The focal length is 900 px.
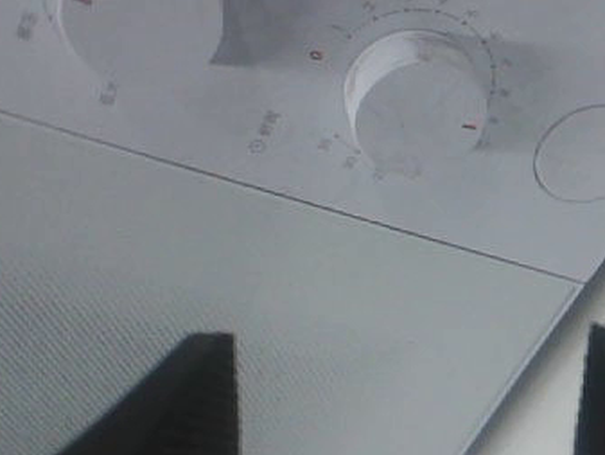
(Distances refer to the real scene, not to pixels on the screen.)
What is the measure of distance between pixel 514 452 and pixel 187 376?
0.866 feet

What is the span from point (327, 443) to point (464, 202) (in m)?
0.116

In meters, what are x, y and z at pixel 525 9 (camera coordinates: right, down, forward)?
(0.059, -0.058, 0.233)

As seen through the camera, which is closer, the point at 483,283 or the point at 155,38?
the point at 155,38

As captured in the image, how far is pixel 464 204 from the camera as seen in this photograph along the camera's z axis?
272 mm

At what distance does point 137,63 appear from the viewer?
0.218 meters

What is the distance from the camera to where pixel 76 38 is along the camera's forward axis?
0.700 feet

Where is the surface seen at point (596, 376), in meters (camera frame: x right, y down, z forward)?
(0.036, 0.018, 0.107)

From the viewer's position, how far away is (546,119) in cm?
25.4

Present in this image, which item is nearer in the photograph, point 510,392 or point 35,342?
point 35,342

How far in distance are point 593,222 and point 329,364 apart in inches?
4.01

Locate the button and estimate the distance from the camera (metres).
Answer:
(593, 155), 0.263 metres

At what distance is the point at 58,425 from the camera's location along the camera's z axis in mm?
319

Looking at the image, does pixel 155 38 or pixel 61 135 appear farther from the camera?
pixel 61 135

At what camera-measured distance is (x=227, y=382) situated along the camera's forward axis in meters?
0.115

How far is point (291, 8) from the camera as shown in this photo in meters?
0.229

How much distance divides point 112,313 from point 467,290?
11.3cm

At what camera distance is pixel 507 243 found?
0.283 metres
